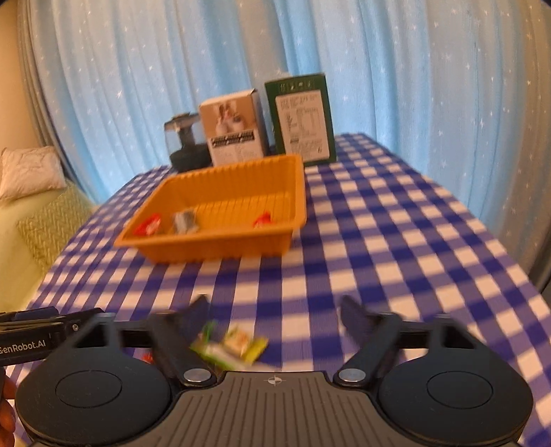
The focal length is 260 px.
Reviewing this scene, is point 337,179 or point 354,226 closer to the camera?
point 354,226

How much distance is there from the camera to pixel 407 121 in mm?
755

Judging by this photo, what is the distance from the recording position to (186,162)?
686mm

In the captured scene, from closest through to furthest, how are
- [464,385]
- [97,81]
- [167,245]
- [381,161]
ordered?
[464,385] < [167,245] < [381,161] < [97,81]

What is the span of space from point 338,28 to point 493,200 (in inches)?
34.82

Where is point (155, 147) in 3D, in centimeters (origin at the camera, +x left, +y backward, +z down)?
(54.0, -106.8, -34.8)

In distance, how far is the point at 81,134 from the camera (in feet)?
3.651

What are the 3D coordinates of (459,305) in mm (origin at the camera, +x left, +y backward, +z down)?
(-193, -217, 83)

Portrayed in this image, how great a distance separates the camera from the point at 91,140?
43.65 inches

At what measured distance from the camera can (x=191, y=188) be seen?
0.492m

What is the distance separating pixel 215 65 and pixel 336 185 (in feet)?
2.241

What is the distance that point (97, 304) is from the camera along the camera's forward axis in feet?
1.038

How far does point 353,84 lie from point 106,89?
1.033 m

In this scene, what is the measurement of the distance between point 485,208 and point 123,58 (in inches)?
65.02

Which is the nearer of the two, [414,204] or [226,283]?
[226,283]

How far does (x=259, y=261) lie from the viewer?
34.4cm

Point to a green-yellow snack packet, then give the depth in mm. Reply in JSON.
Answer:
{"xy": [233, 347], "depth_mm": 225}

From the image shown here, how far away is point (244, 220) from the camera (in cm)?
43.4
